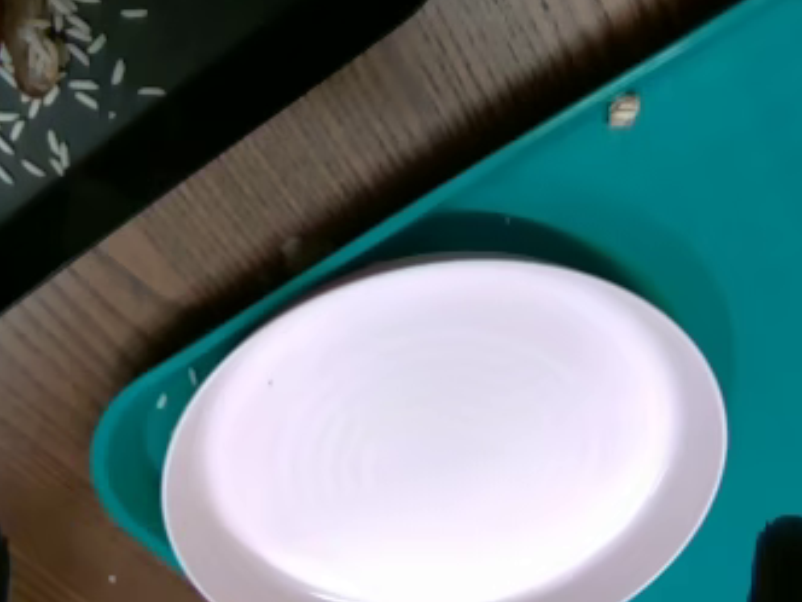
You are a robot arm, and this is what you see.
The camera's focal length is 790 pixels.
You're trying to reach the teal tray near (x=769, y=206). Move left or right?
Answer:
right
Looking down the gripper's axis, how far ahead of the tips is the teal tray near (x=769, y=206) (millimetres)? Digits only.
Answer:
154
